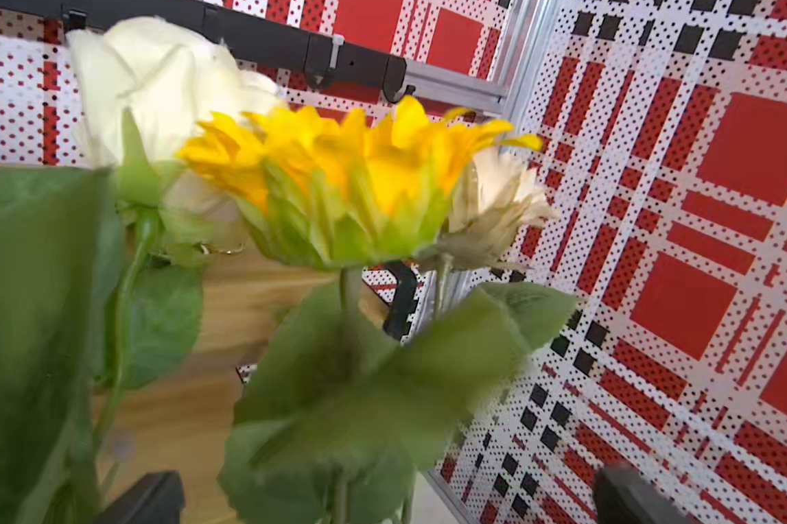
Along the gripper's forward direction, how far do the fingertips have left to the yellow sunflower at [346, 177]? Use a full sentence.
Along the tool axis, the yellow sunflower at [346, 177] sits beyond the tool tip by 2.0 inches.
